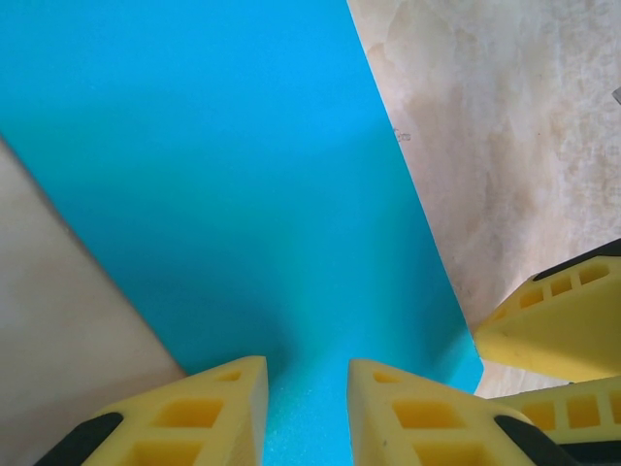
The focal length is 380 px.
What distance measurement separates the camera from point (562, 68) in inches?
9.81

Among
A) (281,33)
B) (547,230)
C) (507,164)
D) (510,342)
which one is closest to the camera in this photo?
(281,33)

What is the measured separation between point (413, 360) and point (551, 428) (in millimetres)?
50

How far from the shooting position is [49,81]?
68 millimetres

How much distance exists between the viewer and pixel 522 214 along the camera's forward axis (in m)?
0.210

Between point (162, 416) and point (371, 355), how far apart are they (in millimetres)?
77

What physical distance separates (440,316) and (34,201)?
0.141 metres

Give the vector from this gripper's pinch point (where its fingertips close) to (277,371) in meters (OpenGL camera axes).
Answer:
(-0.008, -0.002, -0.008)

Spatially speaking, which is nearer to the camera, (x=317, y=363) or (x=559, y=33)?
(x=317, y=363)

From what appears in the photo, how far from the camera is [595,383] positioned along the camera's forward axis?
0.320 feet

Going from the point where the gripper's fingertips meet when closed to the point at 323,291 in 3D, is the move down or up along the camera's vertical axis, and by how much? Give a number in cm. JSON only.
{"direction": "up", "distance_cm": 1.8}

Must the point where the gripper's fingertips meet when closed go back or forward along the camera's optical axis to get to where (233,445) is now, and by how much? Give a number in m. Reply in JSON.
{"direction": "back", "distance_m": 0.037}

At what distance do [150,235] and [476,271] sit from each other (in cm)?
14.9

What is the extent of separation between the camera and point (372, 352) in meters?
0.127

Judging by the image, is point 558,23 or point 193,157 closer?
point 193,157

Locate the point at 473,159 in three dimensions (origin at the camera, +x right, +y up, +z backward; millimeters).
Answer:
(77, 35, -172)

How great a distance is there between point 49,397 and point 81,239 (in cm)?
2.9

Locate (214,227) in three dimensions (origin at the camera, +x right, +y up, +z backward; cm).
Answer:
(-2.1, 0.2, -8.8)

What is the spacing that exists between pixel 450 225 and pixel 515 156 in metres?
0.077

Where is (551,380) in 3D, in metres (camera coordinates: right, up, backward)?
(0.163, -0.095, -0.249)

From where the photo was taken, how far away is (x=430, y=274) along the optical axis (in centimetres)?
15.0

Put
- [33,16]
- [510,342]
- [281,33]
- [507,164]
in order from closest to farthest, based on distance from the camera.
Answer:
[33,16] < [281,33] < [510,342] < [507,164]

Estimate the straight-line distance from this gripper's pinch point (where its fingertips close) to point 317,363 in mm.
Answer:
18

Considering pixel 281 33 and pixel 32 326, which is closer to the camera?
pixel 32 326

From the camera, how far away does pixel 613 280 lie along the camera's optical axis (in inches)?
4.84

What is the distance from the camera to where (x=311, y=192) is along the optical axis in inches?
4.26

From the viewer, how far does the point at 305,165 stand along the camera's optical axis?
107mm
